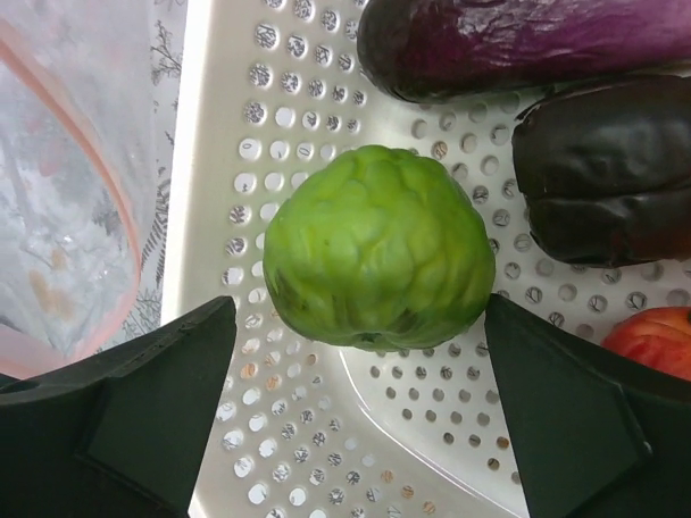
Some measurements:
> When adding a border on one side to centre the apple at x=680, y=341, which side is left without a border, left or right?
Left
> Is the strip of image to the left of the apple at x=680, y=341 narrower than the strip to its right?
No
